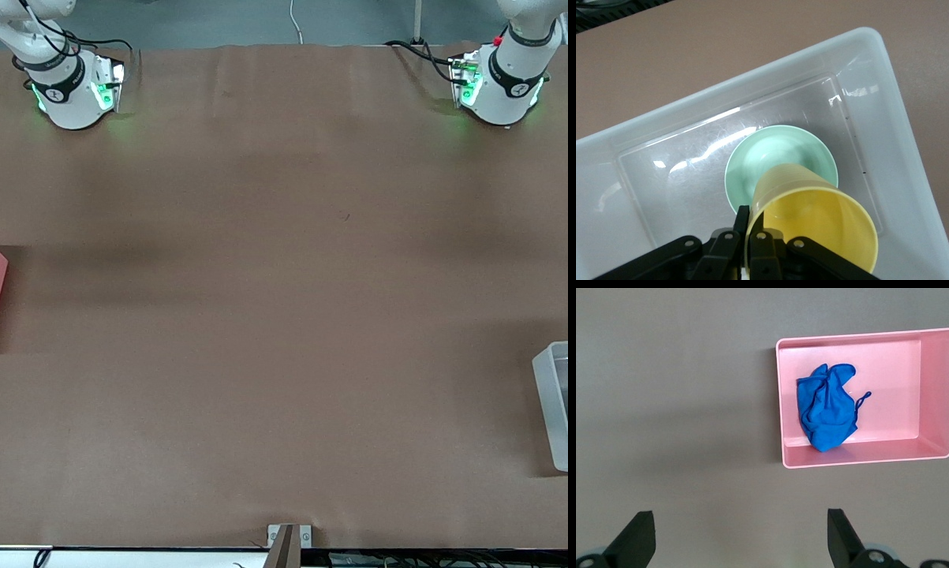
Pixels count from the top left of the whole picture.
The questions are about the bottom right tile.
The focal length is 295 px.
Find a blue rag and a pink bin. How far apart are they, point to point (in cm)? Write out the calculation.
Blue rag: at (828, 415), depth ≈ 60.0 cm
Pink bin: at (937, 388), depth ≈ 56.5 cm
Gap across the image ≈ 21.1 cm
Depth gap = 60.0 − 56.5 = 3.5 cm
Distance = √(gap across the image² + depth gap²) = √(21.1² + 3.5²) = 21.4 cm
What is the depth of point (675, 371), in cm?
61.7
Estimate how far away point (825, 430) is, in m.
0.599
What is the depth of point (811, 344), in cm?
59.4
